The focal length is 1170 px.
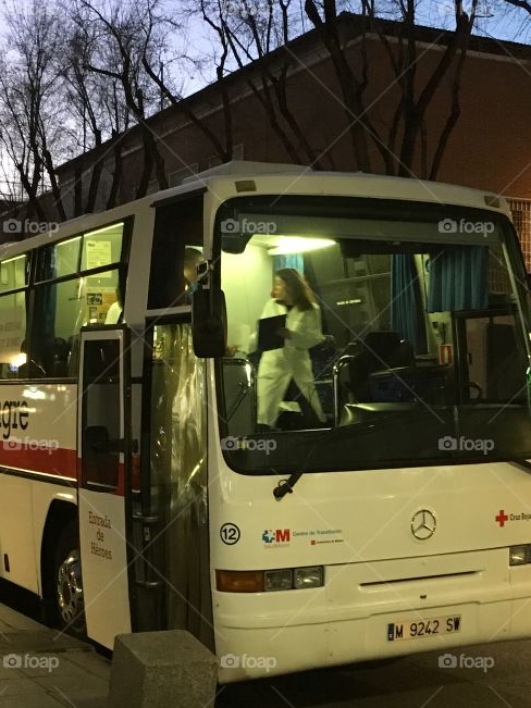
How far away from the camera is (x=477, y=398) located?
743 centimetres

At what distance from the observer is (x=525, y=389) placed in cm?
758

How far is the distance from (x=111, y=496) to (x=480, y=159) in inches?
969

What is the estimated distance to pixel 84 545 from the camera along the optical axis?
8385mm

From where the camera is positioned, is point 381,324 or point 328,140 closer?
point 381,324

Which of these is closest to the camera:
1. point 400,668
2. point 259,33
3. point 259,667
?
point 259,667

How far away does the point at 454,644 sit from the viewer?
23.8ft

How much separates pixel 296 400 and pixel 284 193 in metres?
1.28

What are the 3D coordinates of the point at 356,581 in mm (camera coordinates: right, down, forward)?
(537, 1347, 6895)

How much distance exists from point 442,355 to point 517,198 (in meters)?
25.1

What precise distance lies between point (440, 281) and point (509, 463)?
1.25 meters

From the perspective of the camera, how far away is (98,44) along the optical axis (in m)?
27.5

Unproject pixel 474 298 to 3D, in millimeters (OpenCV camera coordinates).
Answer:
(1347, -356, 7570)

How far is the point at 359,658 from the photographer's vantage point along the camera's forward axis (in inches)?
272

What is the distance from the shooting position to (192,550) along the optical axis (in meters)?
7.03

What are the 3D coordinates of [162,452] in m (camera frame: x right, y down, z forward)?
(-0.66, 0.63, 7.39)

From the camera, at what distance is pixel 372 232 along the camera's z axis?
24.1ft

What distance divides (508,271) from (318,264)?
56.4 inches

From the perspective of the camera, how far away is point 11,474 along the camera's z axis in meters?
9.97

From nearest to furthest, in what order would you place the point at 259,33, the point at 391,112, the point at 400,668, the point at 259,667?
1. the point at 259,667
2. the point at 400,668
3. the point at 259,33
4. the point at 391,112

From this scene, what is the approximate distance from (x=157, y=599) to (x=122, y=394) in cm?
138

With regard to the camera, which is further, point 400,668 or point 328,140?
point 328,140

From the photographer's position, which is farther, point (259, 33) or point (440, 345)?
point (259, 33)
